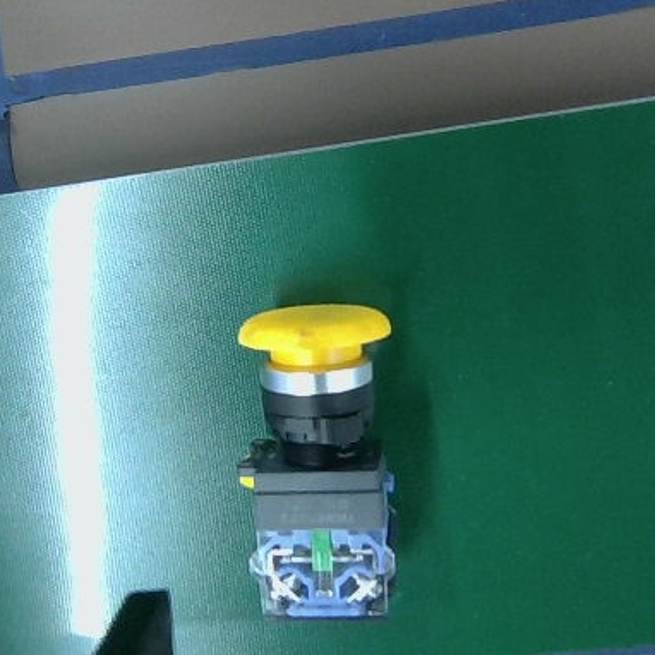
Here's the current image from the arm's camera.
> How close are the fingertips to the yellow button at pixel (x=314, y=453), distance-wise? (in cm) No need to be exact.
5
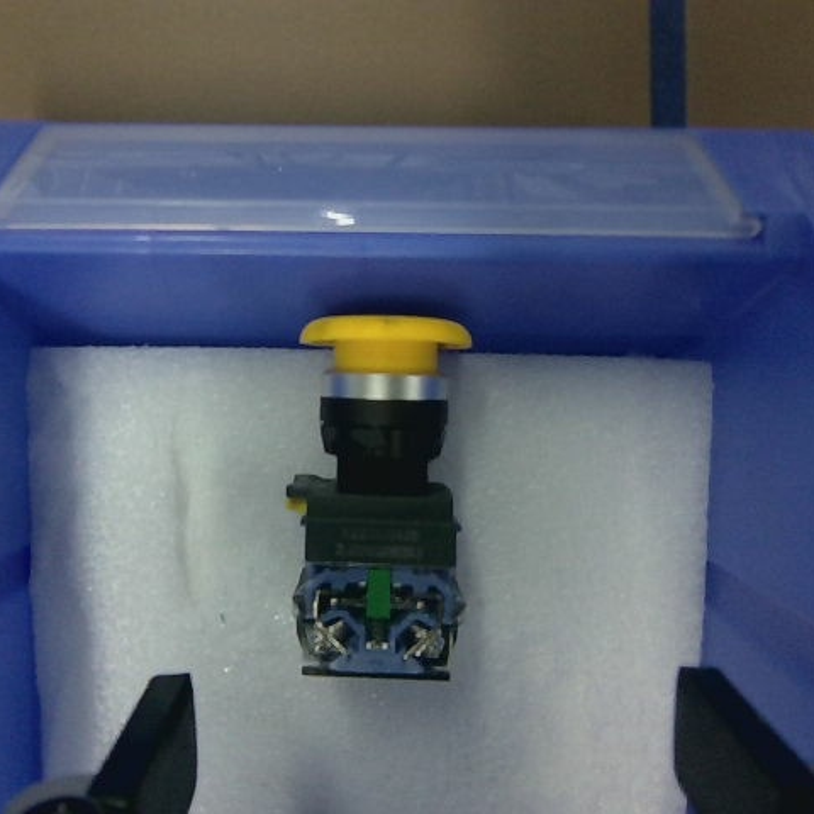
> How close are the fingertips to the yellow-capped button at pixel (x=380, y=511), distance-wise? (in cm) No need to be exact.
4
